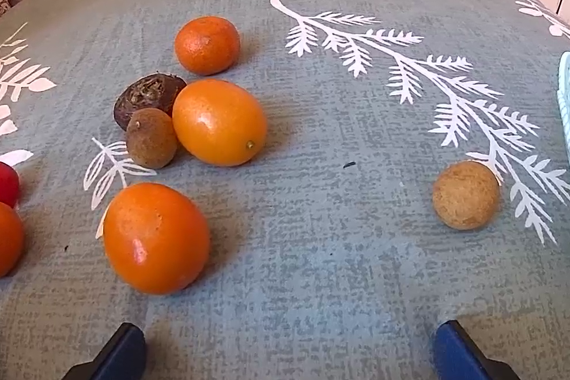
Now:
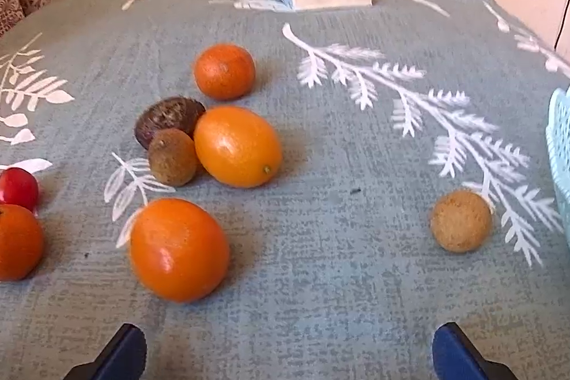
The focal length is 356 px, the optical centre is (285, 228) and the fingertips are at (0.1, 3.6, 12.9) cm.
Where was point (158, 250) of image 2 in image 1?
[131, 240]
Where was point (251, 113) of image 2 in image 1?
[234, 86]
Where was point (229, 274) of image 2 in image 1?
[211, 262]
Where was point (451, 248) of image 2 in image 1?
[456, 225]
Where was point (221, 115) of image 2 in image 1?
[200, 89]
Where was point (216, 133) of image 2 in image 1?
[194, 109]
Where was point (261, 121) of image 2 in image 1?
[245, 93]
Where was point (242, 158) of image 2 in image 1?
[222, 134]
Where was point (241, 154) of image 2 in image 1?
[220, 130]
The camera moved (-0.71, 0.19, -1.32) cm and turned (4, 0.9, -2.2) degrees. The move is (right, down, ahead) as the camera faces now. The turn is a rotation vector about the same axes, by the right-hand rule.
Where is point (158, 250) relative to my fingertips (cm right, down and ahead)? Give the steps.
Same point in image 1: (131, 240)
Lens distortion: too large to triangulate
Depth by eye ≈ 11.8 cm
Right of the camera ≈ -4.4 cm
Down from the camera ≈ 0.7 cm
From the fingertips = (right, down, depth) - fingertips = (-4.4, 0.7, 11.8) - (0.1, 3.6, 12.9) = (-4.5, -2.9, -1.1) cm
Between the fingers? no
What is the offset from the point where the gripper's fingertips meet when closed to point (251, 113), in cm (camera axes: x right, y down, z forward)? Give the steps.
Same point in image 1: (234, 86)
Lens distortion: too large to triangulate
Depth by eye ≈ 16.1 cm
Right of the camera ≈ -1.6 cm
Down from the camera ≈ -5.4 cm
From the fingertips = (right, down, depth) - fingertips = (-1.6, -5.4, 16.1) - (0.1, 3.6, 12.9) = (-1.7, -9.0, 3.2) cm
Between the fingers? no
